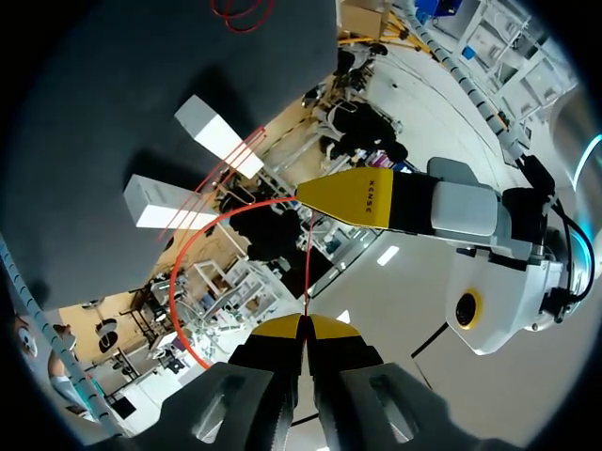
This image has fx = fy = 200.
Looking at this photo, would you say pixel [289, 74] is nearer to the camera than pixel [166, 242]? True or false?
True
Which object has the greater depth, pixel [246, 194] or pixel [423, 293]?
Pixel [423, 293]
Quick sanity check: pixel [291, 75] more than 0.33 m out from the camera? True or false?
True
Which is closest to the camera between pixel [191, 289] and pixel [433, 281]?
Pixel [433, 281]
